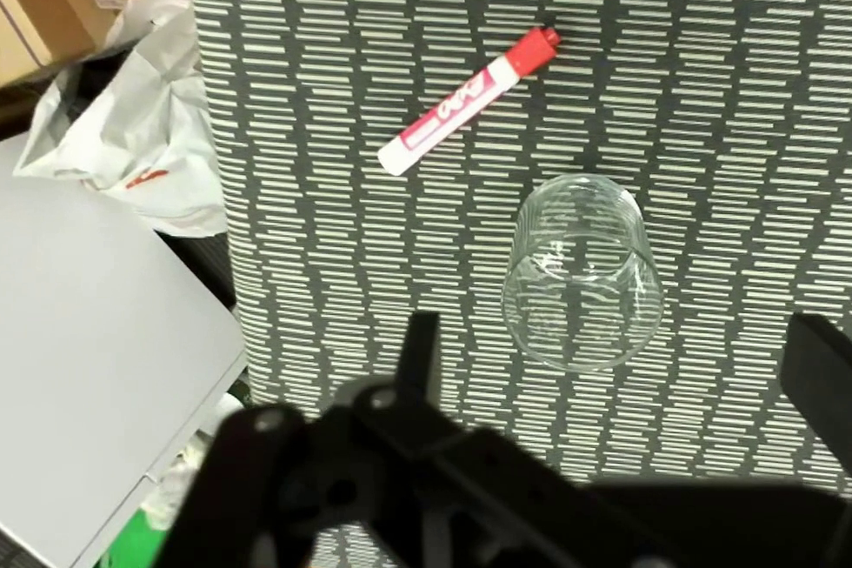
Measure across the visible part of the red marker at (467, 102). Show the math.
True size ≈ 12.0 cm
Edges: (384, 168), (556, 32)
Size in pixels = √((556 − 384)² + (168 − 32)²) = 219 px
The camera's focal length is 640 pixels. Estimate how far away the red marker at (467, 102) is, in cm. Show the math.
Depth = focal length × true size ÷ size in pixels = 640 × 12.0 ÷ 219 = 35.1 cm
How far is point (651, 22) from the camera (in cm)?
33.6
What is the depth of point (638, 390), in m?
0.45
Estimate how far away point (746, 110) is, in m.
0.35
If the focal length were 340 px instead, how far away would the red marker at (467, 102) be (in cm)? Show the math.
Depth = focal length × true size ÷ size in pixels = 340 × 12.0 ÷ 219 = 18.6 cm
